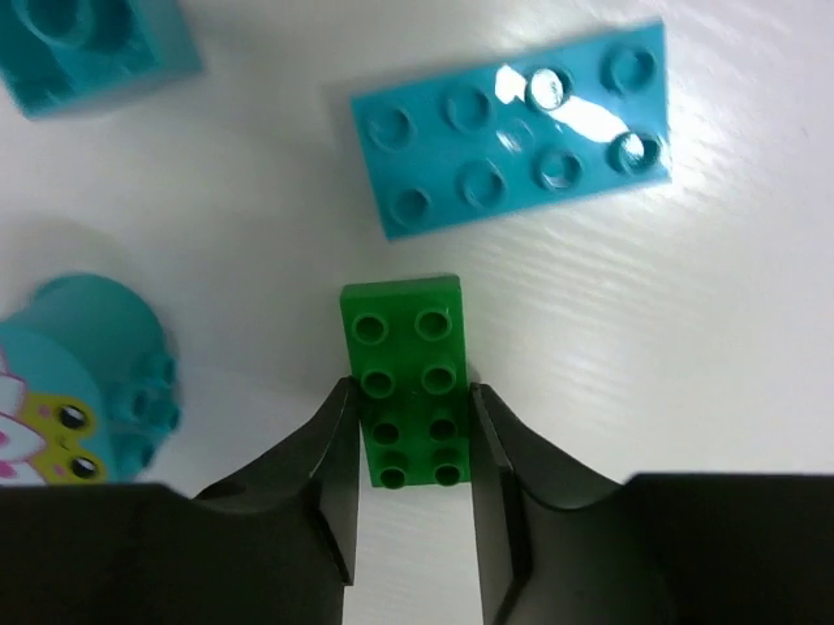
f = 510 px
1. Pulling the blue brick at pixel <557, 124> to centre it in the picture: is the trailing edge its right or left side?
right
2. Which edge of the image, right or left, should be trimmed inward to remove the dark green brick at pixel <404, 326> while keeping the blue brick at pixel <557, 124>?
left
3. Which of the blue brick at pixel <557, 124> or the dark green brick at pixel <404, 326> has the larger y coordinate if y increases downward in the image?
the dark green brick
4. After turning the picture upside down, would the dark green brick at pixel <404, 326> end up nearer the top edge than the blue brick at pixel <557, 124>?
yes
